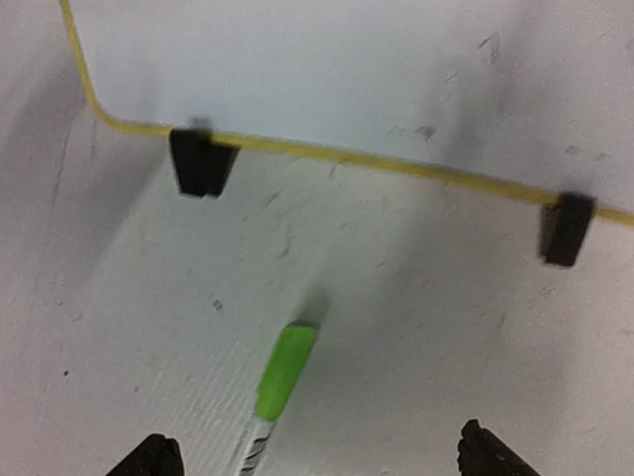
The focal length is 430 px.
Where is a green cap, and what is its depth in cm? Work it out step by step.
Position in the image: (296, 340)
Opposite edges: (267, 363), (297, 376)
Size in the image = √((297 − 267)² + (376 − 363)²) = 33 px
Physical size ≈ 1.3 cm
Distance = focal length × physical size / size in the image = 430 × 1.3 / 33 = 16.9 cm
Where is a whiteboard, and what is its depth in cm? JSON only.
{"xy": [543, 65], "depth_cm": 11.5}
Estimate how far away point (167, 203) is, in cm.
20.8
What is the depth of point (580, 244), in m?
0.140
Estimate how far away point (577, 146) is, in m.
0.126
